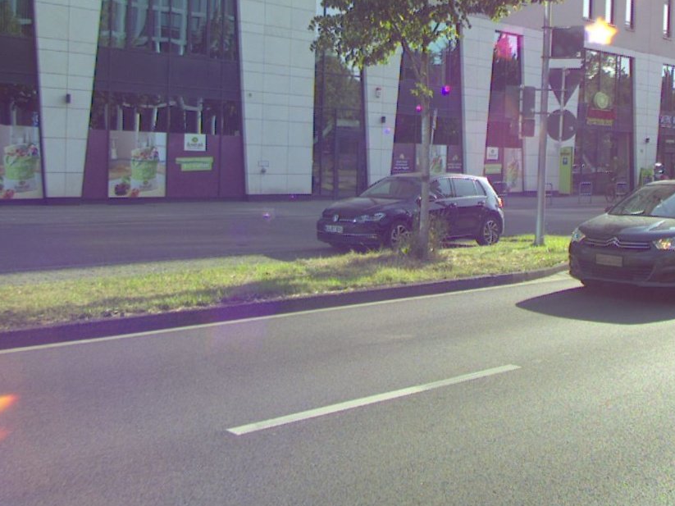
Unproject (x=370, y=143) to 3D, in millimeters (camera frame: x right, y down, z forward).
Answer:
(1194, -3841, 29390)

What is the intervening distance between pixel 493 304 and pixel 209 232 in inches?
357

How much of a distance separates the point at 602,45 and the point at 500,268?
31.0m

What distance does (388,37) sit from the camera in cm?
1309

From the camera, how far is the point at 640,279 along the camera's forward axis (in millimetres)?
10111

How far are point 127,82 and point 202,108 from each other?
2610 millimetres

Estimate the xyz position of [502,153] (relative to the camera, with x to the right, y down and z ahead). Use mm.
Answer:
(7076, -4107, 34865)

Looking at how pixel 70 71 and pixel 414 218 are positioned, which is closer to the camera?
pixel 414 218

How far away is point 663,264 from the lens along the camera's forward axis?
9897 mm

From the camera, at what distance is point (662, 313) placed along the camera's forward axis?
909 cm

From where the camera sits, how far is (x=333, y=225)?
14.8m

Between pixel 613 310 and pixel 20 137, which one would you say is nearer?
pixel 613 310

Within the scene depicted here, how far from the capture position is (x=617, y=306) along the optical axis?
31.1ft

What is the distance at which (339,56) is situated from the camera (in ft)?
43.5

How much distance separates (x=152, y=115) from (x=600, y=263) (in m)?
16.1

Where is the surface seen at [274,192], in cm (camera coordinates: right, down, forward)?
(-209, -194, 2671)

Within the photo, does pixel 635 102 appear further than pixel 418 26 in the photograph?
Yes

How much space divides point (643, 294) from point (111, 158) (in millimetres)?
16521

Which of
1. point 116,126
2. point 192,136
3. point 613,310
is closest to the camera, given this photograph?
point 613,310

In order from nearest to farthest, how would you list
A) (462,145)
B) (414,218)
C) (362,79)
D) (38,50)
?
(414,218) < (38,50) < (362,79) < (462,145)

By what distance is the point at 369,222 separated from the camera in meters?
14.3

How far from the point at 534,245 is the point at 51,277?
8.48 metres

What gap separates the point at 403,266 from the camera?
11509 millimetres
